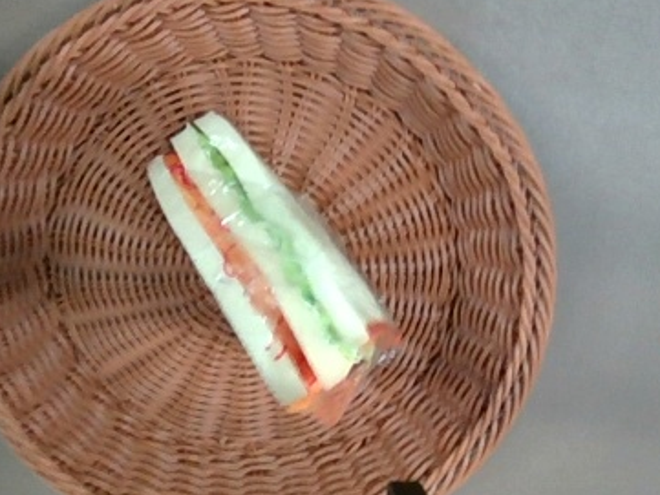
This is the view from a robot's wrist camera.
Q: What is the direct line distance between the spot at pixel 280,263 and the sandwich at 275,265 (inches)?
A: 0.1
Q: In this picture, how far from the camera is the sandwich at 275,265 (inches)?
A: 11.2
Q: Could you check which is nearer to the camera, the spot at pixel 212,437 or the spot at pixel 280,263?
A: spot at pixel 280,263
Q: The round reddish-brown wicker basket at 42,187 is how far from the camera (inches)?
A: 13.9
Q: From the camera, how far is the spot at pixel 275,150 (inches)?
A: 14.0
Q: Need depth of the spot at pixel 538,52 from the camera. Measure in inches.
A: 14.5
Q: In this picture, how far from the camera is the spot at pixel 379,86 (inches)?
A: 13.5
